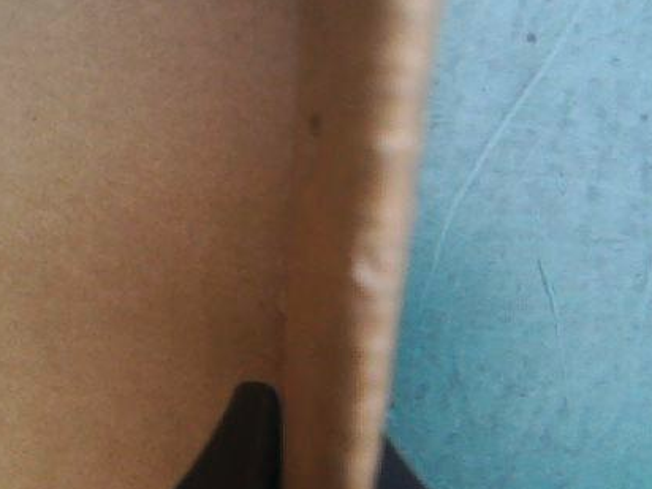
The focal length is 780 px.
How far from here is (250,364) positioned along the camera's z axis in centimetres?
18.0

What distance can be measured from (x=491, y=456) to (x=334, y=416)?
0.09 meters

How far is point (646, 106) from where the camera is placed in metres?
0.18

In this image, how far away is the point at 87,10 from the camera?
0.17 metres

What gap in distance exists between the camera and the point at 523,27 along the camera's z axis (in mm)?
177

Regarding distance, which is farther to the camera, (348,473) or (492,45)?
(492,45)

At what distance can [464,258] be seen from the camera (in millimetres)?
182

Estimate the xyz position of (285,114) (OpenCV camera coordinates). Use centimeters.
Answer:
(-0.9, -2.9, 17.2)

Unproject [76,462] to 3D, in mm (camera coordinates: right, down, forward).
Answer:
(-59, 51, 182)

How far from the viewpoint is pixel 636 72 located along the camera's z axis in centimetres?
17.9

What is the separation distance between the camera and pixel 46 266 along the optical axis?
0.575 ft

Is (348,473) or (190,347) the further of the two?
(190,347)

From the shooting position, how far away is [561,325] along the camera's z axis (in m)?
0.18

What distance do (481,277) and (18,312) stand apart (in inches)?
4.21

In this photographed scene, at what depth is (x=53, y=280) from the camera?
176 millimetres

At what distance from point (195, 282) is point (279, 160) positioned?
0.03 metres

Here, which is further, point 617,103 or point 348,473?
point 617,103

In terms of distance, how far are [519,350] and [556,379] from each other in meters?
0.01

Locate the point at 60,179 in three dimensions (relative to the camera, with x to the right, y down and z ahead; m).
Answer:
(-0.059, -0.014, 0.172)

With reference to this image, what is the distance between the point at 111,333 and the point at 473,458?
0.293 feet
